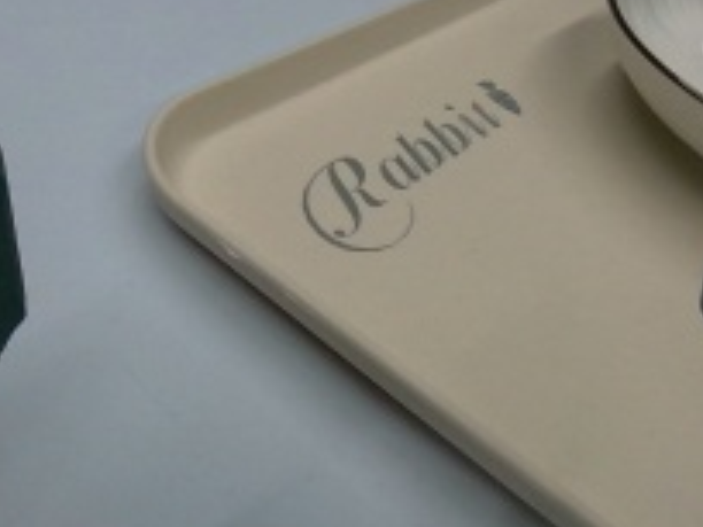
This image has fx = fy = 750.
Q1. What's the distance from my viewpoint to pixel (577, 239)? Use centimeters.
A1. approximately 19.9 cm

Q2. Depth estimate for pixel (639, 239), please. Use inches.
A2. approximately 8.0 in

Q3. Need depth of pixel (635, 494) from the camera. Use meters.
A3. approximately 0.146 m

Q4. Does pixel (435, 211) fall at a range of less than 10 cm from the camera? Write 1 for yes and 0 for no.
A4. 0

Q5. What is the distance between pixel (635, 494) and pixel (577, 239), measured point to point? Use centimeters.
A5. approximately 7.2 cm

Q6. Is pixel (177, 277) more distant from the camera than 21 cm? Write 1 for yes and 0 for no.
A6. 0

